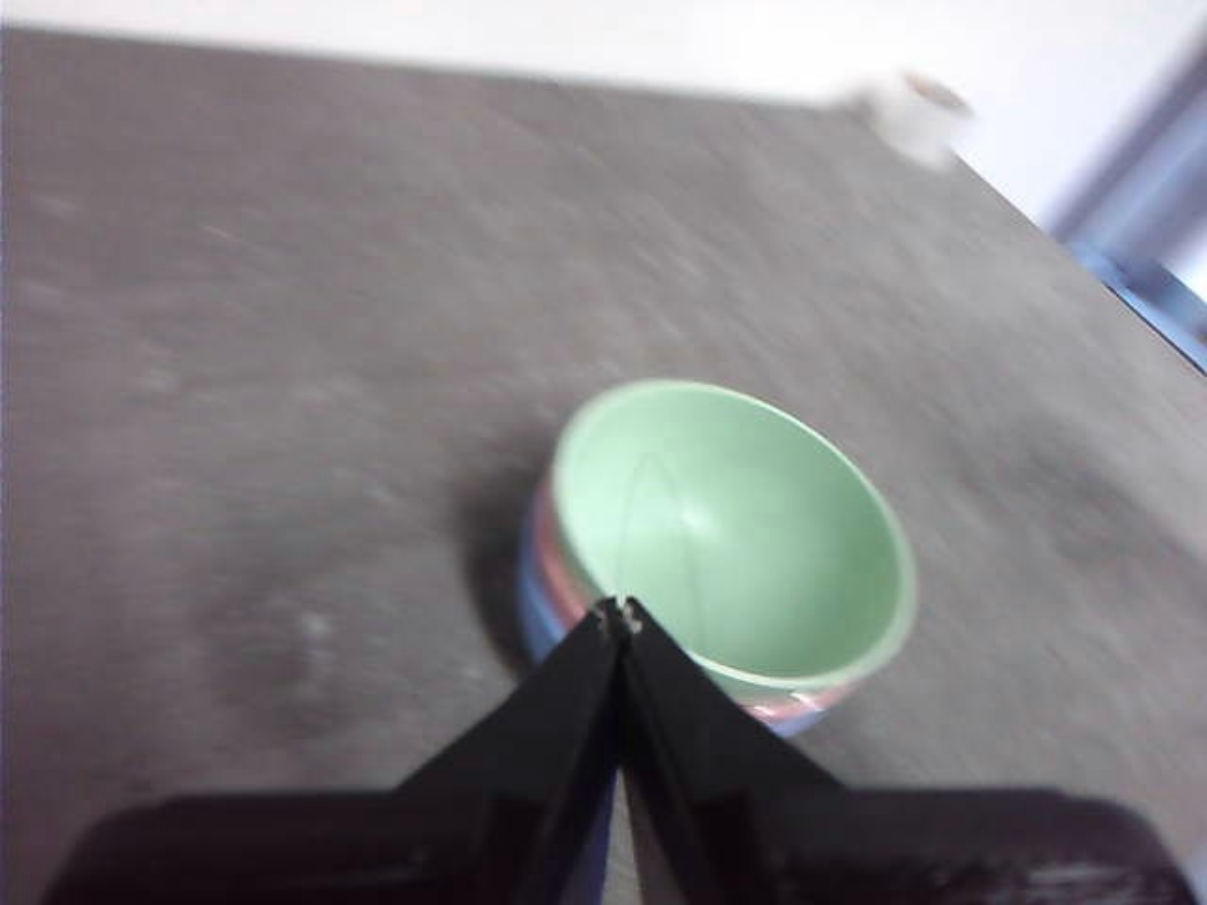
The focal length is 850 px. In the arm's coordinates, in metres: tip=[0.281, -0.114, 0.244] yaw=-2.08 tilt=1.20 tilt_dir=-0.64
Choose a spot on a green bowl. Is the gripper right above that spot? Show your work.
Green bowl: pixel (738, 528)
Going straight down, the gripper lands: below the picture
Offset right in the picture ≈ 0.122 m
Offset up in the picture ≈ 0.208 m
Picture right, in the arm's axes = (cos(yaw), sin(yaw)) = (cos(-2.08), sin(-2.08)) = (-0.487, -0.873)
Picture up, in the arm's axes = (-sin(yaw), cos(yaw)) = (0.873, -0.487)
Move = offset right × picture right + offset up × picture up = 0.122 × (-0.487, -0.873) + 0.208 × (0.873, -0.487) = (0.122, -0.208) m
Goal = tip + move = (0.281, -0.114) + (0.122, -0.208) = (0.403, -0.322) m
Length of the move = √(0.122² + (-0.208)²) = 0.241 m
Lined up (within 0.02 m)? 0.241 ≥ 0.02, so no
